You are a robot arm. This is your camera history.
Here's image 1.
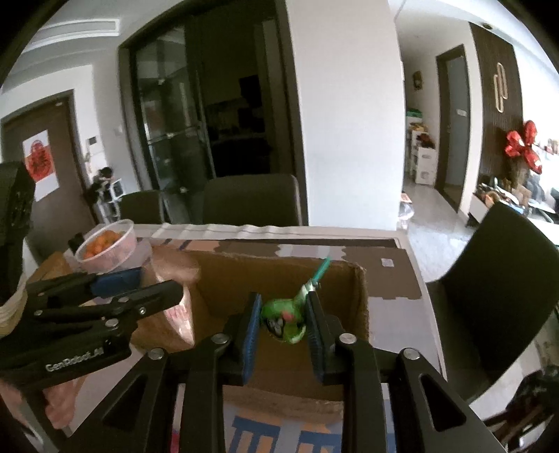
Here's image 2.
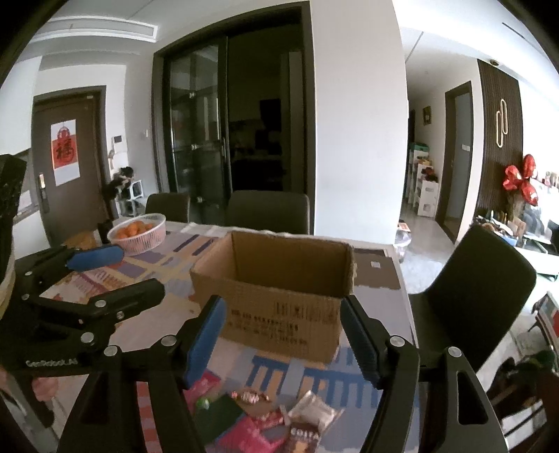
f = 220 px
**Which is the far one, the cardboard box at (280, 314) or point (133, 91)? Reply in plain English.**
Comparing how far the cardboard box at (280, 314) and point (133, 91) are from the camera, the farther is point (133, 91).

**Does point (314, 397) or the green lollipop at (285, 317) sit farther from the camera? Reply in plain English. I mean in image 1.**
From the camera's viewpoint, the farther of point (314, 397) and the green lollipop at (285, 317) is point (314, 397).

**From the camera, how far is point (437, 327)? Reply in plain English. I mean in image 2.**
Along the camera's viewing axis, point (437, 327) is 56.1 centimetres out.

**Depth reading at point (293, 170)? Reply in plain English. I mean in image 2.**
The camera's distance to point (293, 170) comes out to 161.4 centimetres.

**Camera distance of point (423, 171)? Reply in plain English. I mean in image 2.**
The camera sees point (423, 171) at a depth of 301.0 centimetres.

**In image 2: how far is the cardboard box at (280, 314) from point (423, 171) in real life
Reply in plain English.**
Measured in 3D, the distance from point (423, 171) to the cardboard box at (280, 314) is 386.9 centimetres.

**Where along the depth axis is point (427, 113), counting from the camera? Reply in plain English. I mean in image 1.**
Point (427, 113) has a depth from the camera of 248.8 centimetres.

